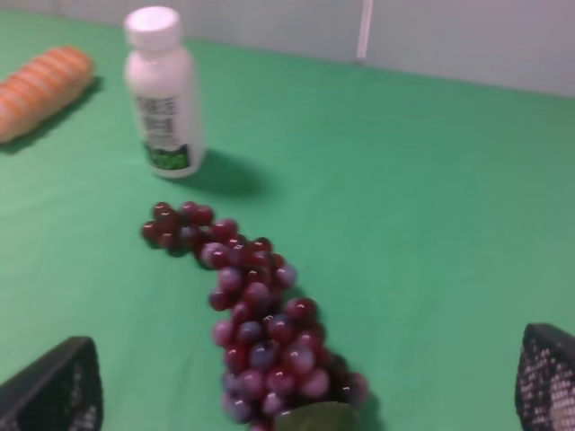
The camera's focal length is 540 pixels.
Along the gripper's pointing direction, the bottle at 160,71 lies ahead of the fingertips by 13.5 inches.
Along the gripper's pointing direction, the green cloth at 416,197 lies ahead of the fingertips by 15.2 inches.
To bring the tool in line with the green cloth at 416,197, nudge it right.
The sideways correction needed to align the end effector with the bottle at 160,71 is 4.0 inches left.
